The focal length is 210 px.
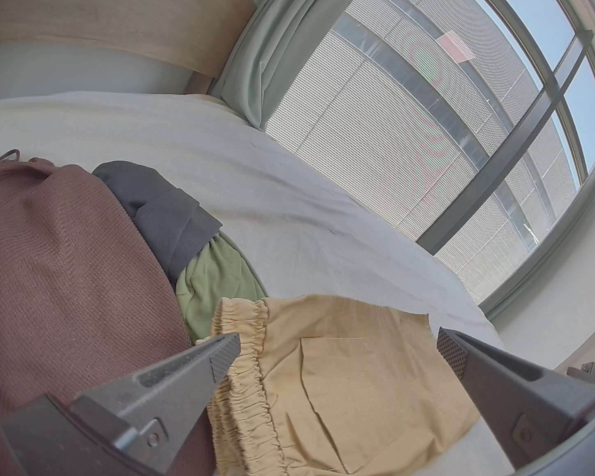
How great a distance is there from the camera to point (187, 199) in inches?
9.05

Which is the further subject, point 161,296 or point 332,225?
point 332,225

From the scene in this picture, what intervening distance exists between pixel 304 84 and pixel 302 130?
237mm

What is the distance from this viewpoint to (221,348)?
8.2 cm

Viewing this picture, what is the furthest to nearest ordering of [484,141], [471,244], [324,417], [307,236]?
[471,244]
[484,141]
[307,236]
[324,417]

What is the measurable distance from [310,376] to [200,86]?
3.622 ft

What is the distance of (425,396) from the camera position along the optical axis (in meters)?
0.219

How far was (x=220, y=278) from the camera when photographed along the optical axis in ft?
0.639

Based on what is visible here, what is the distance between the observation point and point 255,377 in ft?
0.441

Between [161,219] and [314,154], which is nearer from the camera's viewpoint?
[161,219]

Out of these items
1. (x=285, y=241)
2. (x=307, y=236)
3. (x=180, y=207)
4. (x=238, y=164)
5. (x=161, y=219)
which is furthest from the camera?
(x=238, y=164)

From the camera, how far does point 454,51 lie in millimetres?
727

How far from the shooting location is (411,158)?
3.523 ft

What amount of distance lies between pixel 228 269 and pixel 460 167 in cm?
149.5

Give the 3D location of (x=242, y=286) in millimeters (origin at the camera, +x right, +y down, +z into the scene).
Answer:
(-55, 47, 205)

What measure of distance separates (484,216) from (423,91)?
0.983 meters

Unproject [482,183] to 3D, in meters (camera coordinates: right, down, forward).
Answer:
(1.201, -0.358, 1.039)

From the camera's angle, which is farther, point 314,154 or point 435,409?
point 314,154

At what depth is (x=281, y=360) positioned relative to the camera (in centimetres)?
14.9

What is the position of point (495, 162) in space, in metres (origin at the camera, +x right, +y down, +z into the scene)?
(1.290, -0.501, 0.969)

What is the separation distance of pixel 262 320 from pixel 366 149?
1.143 metres

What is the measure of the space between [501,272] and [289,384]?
86.34 inches

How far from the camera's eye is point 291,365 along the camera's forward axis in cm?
16.2
